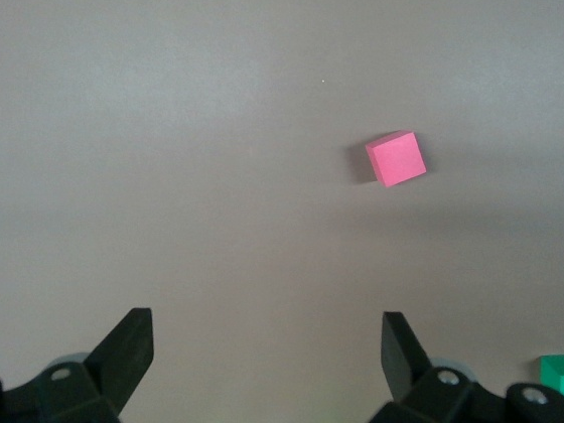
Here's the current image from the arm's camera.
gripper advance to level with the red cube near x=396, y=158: 0.375 meters.
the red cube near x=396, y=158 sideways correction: 0.151 meters to the right.
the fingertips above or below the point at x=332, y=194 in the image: Below.
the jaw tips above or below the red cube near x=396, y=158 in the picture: Below.
